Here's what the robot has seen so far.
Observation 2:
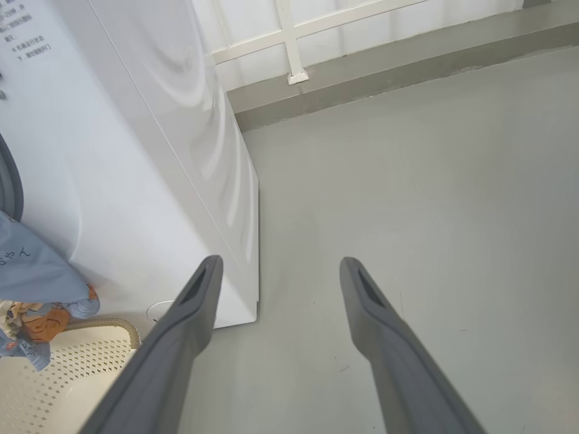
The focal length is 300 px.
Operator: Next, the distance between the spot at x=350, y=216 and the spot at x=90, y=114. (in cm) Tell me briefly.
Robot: Roughly 45.6 centimetres in a straight line.
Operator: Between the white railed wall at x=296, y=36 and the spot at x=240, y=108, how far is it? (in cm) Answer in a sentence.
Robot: My estimate is 25.9 centimetres.
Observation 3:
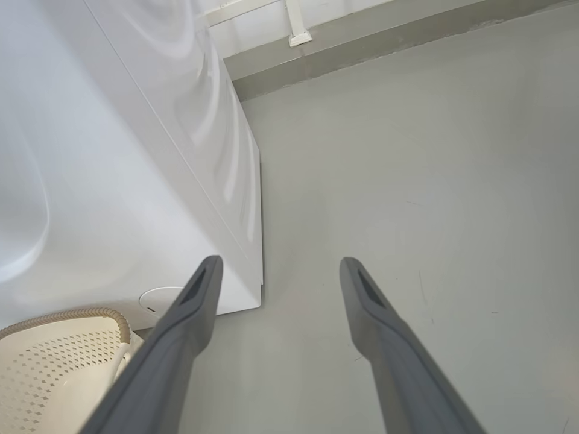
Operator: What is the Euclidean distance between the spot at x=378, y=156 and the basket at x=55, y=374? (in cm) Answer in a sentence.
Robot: I'd say 65.9 centimetres.
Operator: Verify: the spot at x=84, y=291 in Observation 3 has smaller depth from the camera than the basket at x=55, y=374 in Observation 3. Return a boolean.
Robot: True
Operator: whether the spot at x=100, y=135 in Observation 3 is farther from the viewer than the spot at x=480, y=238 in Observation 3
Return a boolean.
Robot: False
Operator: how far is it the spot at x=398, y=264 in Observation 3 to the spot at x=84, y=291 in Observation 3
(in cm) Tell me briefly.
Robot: Close to 40.3 centimetres.
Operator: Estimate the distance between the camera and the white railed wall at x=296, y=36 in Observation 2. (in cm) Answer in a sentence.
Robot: The depth is 85.1 centimetres.
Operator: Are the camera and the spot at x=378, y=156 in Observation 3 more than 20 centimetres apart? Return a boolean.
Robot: True
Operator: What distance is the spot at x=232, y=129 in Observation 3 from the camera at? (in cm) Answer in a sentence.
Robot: The camera is 47.2 centimetres from the spot at x=232, y=129 in Observation 3.
